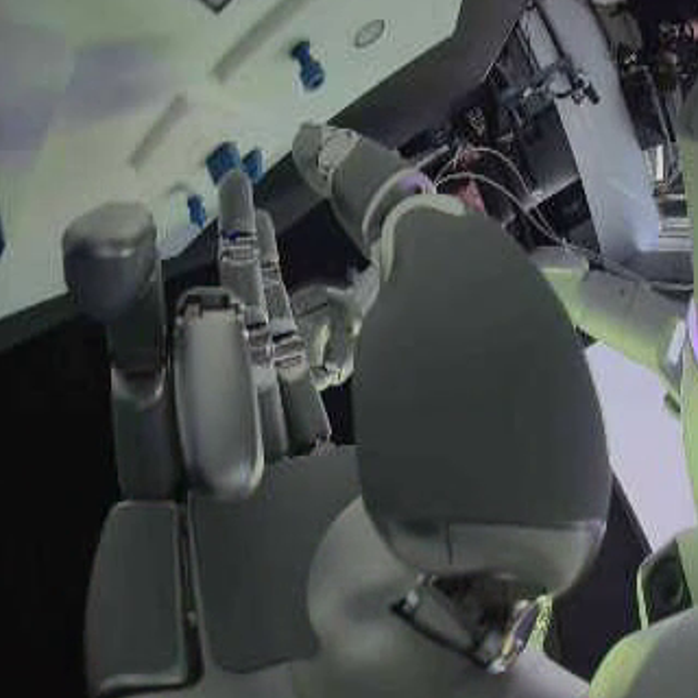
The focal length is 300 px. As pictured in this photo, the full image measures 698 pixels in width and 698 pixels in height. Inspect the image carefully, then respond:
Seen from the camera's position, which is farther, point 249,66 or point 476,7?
point 476,7

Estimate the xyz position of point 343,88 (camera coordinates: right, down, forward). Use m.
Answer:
(-0.003, -0.170, 0.200)

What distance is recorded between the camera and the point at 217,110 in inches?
5.21

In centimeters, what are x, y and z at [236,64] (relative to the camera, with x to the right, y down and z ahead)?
(-5.5, -10.9, 10.7)

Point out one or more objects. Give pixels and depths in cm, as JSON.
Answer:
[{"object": "blue peg", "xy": [308, 64], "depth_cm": 11.9}]

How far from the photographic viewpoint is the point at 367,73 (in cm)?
19.3

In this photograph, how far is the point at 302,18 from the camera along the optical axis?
0.098m

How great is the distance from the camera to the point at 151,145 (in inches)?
4.84

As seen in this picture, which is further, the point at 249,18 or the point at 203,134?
the point at 203,134

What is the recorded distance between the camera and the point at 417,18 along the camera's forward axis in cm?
14.9

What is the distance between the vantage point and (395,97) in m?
0.294

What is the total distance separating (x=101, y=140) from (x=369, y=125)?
33.3 cm

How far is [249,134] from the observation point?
179 millimetres

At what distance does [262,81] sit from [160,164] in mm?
78

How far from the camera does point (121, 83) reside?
0.075m

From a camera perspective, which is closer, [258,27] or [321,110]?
[258,27]

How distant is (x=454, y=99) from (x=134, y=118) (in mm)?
552

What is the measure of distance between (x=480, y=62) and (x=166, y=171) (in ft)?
1.422
